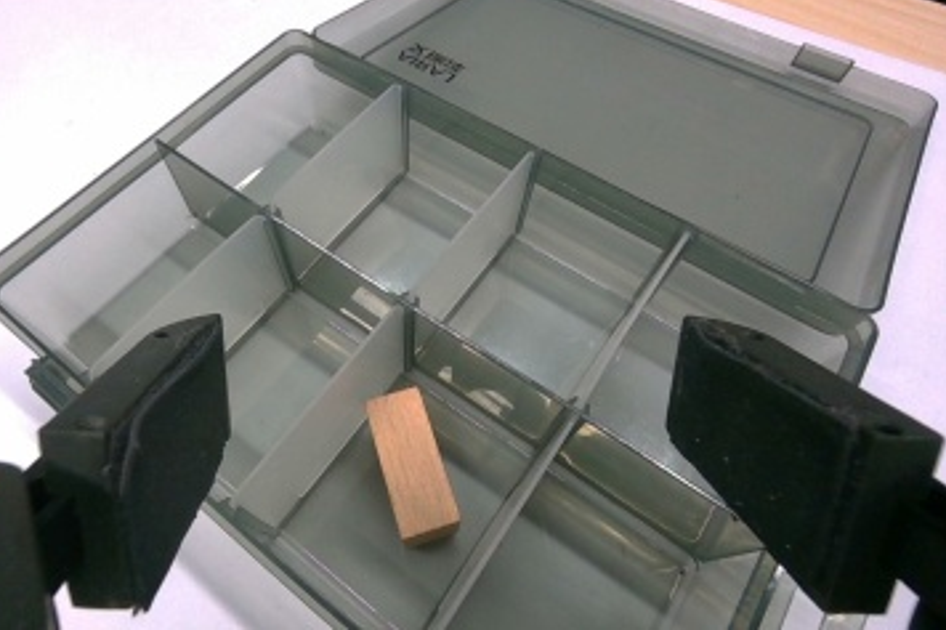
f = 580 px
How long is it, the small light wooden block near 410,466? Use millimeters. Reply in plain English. Physically, the small light wooden block near 410,466 is about 36 mm in length.
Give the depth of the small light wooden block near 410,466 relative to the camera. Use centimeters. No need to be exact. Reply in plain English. Relative to the camera, the small light wooden block near 410,466 sits at a depth of 14 cm.
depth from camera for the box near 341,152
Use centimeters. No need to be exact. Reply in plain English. Along the camera's viewing axis, the box near 341,152 is 18 cm out.
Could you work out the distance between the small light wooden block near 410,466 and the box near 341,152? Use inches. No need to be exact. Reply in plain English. The small light wooden block near 410,466 and the box near 341,152 are 4 in apart.
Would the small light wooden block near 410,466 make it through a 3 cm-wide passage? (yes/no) yes
